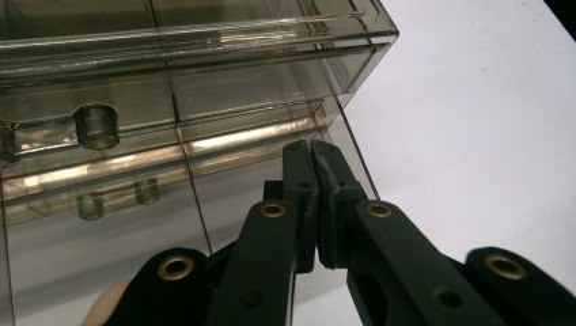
1. Which is the closer of the two, the spot at pixel column 258, row 249 or the spot at pixel column 534, row 235? Use a full sentence.
When the spot at pixel column 258, row 249 and the spot at pixel column 534, row 235 are compared by distance to the camera, the closer is the spot at pixel column 258, row 249.
2. Locate the box with one point.
column 136, row 87
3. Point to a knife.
There isn't a knife in this view.
